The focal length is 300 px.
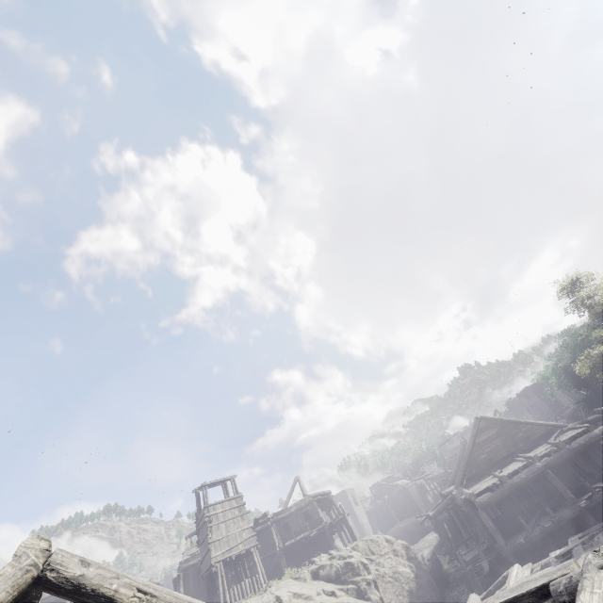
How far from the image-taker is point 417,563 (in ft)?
73.9

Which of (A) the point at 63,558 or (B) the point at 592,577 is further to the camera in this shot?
(A) the point at 63,558

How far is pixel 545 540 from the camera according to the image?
17.4m

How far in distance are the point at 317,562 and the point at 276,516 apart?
1120 cm

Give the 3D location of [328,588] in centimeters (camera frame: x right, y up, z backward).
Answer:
(157, -1682, -1767)

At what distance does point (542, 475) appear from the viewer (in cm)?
1903

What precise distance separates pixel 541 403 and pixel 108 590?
2743 inches

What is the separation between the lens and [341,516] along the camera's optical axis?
30.5m

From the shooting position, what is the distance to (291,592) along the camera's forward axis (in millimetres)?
16984

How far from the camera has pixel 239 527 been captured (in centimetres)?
2448

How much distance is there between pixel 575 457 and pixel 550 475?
7.75 meters

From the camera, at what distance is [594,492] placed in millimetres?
16562

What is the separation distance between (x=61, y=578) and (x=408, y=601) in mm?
25221

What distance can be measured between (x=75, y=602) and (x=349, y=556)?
21.7 metres

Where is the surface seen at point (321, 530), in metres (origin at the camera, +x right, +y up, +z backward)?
(2.00, -22.67, -29.80)

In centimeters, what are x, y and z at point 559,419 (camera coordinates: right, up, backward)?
(3392, -1556, -3969)

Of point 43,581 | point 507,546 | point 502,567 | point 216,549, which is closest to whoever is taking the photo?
point 43,581

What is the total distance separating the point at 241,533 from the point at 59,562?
25.0 m

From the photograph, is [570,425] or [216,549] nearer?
[570,425]

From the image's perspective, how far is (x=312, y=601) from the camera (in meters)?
16.5

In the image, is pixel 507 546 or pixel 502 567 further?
pixel 502 567

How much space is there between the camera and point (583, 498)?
17203 mm

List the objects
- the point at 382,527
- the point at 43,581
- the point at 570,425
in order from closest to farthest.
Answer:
the point at 43,581, the point at 570,425, the point at 382,527
